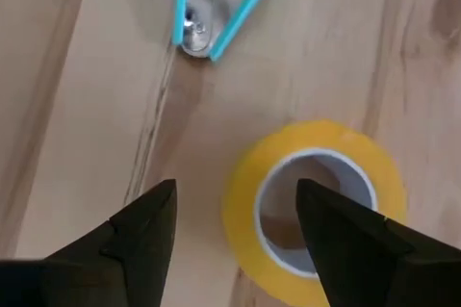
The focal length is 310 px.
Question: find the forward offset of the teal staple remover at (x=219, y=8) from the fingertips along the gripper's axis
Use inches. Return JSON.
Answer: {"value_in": 1.8}

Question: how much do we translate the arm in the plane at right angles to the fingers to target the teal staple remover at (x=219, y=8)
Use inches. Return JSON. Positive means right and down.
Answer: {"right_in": -0.3, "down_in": -2.4}

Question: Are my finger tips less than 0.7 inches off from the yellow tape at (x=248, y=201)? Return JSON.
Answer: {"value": true}

